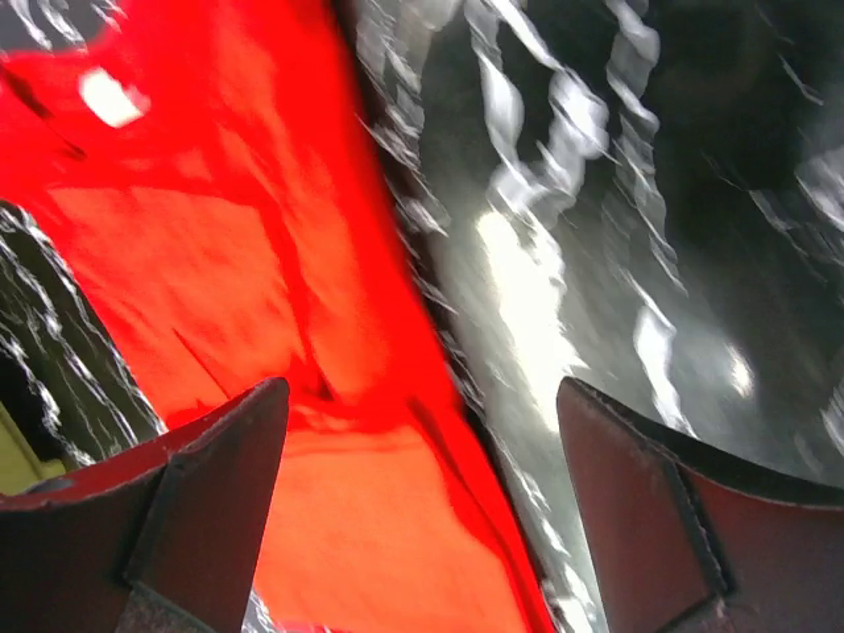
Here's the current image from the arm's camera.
Q: Is the red t-shirt at (239, 278) leftward or rightward of the gripper?
A: left
Q: How far does the TCP still need to travel forward to reach the level of the red t-shirt at (239, 278)? Measure in millimeters. A rough figure will do.
A: ~109 millimeters
